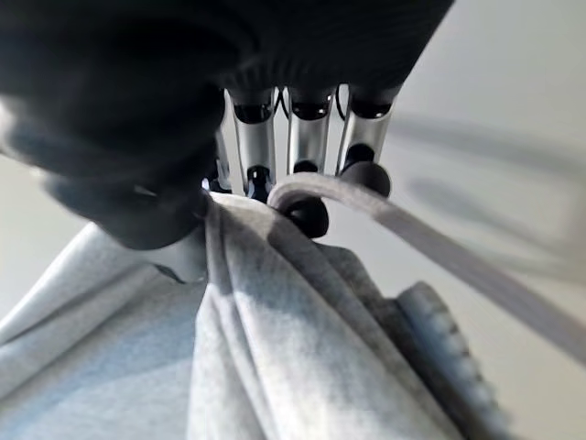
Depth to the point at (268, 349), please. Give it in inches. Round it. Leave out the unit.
3
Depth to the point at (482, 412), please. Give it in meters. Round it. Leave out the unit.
0.06
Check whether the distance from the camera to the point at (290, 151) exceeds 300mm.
no
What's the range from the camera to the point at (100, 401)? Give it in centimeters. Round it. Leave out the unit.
10
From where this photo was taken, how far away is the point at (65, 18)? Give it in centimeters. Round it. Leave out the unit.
4
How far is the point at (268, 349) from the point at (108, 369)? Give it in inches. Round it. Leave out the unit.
3
